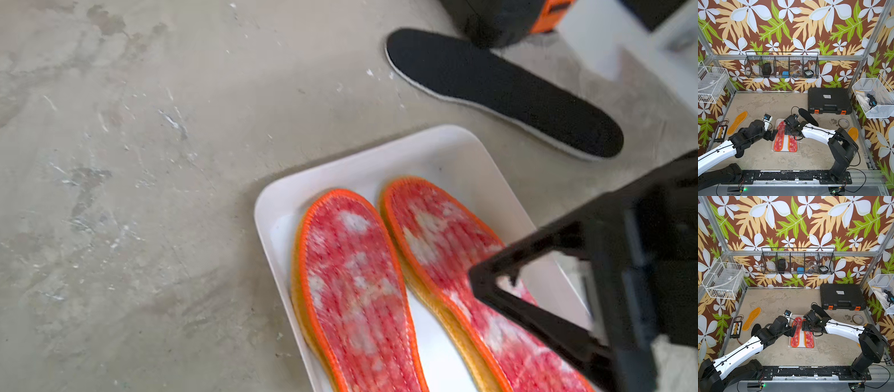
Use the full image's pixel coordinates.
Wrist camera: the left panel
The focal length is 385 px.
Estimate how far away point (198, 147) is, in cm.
33.4
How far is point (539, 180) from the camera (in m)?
0.346
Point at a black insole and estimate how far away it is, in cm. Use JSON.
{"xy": [502, 91], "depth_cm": 37.7}
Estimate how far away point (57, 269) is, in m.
0.282
